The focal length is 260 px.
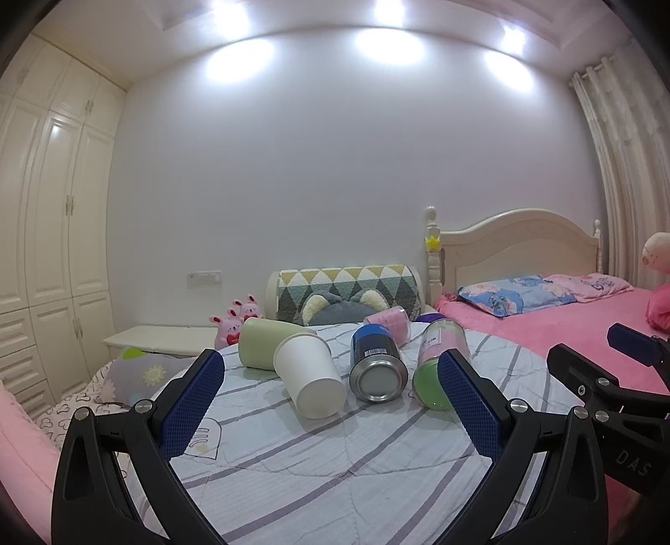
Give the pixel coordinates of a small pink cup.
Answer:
[392,321]

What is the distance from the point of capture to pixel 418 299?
3.759 ft

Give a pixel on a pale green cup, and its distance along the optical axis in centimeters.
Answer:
(264,348), 33.7 centimeters

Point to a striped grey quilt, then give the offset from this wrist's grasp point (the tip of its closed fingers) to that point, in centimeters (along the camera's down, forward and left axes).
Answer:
(318, 474), offset (11.6, 2.3, 0.8)

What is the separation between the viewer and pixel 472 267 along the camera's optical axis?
1.29m

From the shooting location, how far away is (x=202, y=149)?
50.46 inches

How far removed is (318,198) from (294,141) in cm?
35.5

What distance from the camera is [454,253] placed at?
128.1 centimetres

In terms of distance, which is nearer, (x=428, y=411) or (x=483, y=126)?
(x=428, y=411)

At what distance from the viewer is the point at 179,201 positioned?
132.4cm

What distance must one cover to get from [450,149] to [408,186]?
1.227 ft

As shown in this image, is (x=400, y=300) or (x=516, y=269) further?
(x=516, y=269)

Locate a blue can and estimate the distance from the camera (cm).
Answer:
[376,363], 25.5 cm

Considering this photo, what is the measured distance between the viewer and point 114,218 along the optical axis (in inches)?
52.85

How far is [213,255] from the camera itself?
4.462 ft

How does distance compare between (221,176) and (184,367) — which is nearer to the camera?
(184,367)

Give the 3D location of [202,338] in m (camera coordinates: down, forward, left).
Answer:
(0.331, 1.211, 0.668)

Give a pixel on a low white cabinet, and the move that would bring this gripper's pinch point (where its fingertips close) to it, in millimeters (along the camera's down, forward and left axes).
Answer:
(163, 340), offset (319, 1045, 911)

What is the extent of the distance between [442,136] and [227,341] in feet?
4.87

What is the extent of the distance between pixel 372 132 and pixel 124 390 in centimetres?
176.7

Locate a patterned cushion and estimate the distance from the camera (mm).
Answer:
(348,289), 1166 mm

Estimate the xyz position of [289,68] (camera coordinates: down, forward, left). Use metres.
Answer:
(-1.284, 1.210, 0.248)

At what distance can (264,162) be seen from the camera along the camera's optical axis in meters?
1.29
